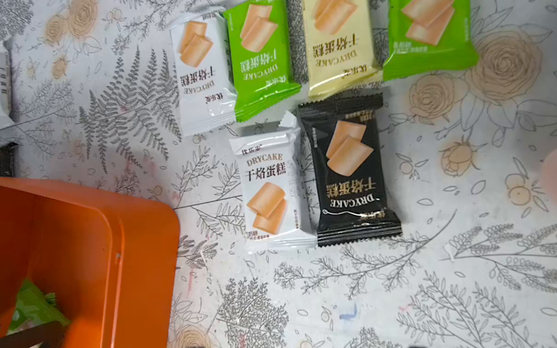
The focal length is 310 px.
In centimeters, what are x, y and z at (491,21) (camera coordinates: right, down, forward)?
(12.6, -8.4, 17.6)

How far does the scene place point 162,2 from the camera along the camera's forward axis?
11.21 inches

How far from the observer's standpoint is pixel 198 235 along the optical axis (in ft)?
0.839

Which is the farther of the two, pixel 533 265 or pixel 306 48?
pixel 306 48

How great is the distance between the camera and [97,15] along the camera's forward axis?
31.8cm

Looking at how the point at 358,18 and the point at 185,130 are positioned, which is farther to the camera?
the point at 185,130

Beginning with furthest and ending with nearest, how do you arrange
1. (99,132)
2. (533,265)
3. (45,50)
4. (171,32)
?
(45,50) > (99,132) > (171,32) > (533,265)

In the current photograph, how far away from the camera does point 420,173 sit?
0.616ft

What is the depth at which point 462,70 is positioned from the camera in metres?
0.181

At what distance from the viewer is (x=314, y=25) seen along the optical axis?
8.16 inches

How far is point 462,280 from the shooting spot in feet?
0.572

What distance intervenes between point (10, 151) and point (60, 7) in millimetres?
150

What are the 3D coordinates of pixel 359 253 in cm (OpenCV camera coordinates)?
(5.5, 4.9, 20.0)

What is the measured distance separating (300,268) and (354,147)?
0.088 metres

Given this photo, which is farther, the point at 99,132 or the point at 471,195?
the point at 99,132

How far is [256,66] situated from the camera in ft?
0.731

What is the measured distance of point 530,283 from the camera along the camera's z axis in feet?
0.524

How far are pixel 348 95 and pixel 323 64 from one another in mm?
25

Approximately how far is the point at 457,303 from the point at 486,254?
32mm

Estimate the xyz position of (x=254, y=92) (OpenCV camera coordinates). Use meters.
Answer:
(-0.015, -0.053, 0.223)

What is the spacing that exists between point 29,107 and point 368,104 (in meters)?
0.356

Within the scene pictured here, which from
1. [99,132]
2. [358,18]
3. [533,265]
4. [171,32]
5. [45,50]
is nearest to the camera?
[533,265]

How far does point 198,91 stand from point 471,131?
0.191 metres
